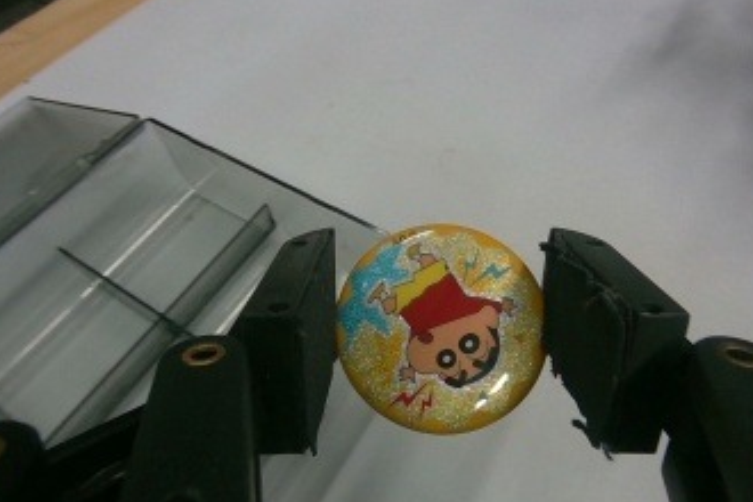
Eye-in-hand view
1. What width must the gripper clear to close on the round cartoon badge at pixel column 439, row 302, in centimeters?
3.6 cm
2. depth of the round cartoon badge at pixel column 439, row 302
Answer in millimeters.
90 mm
